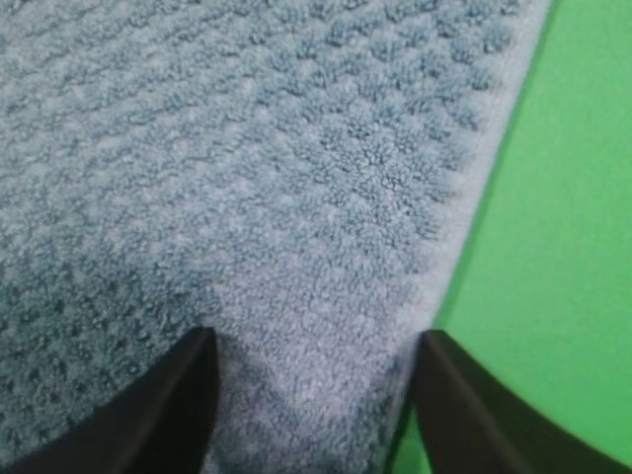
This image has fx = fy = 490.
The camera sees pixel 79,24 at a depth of 5 inches.
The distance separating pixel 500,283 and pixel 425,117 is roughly 2 inches.
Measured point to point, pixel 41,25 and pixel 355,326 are 4 inches apart.
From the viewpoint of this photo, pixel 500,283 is 5 inches away.
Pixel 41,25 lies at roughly 5 inches from the camera.
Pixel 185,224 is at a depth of 5 inches.
